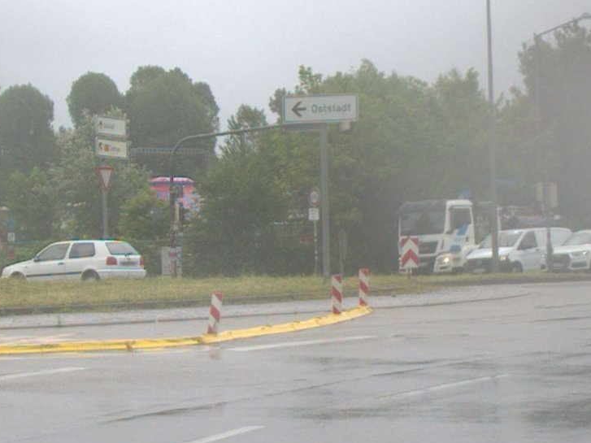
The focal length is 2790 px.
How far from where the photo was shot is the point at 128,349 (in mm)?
29310

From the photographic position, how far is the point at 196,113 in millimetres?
46377

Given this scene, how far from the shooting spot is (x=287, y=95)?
46125 millimetres

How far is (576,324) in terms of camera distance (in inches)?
1397

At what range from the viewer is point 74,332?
32.5 metres

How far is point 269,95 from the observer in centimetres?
4613

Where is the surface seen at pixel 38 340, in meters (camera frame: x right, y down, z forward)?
(-2.88, 1.32, 31.16)

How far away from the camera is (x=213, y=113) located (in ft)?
151

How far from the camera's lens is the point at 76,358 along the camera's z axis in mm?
28069

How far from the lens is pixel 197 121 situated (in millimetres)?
45967

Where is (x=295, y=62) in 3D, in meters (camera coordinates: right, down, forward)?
(0.00, -2.60, 46.09)
